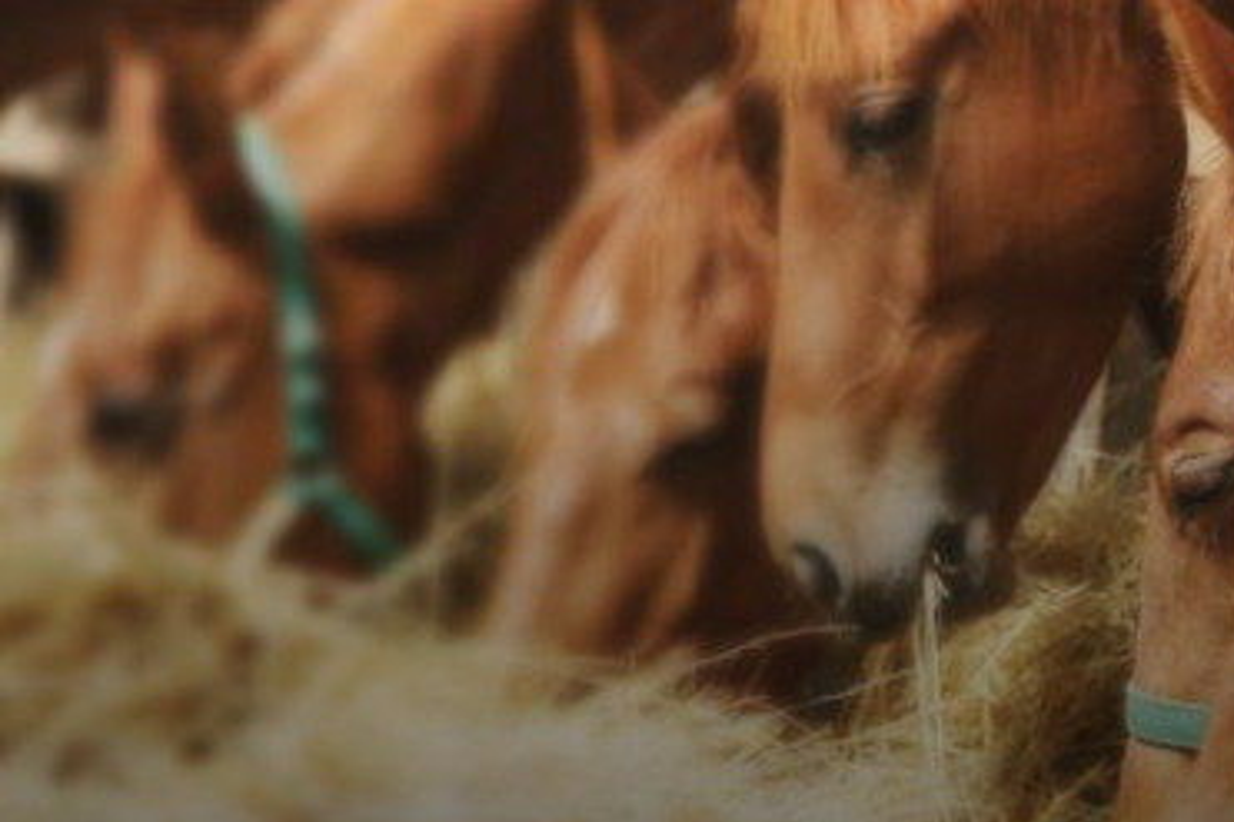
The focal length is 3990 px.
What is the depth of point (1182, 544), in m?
3.99
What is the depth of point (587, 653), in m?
3.76
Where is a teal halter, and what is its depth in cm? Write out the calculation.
Location: (307, 357)
Edges: (251, 118), (367, 564)
Size in the image = √((367 − 251)² + (564 − 118)²) = 461 px
Physical size ≈ 42.0 cm
Depth = focal length × physical size / size in the image = 3990 × 42.0 / 461 = 363.5 cm
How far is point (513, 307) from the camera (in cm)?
370.7
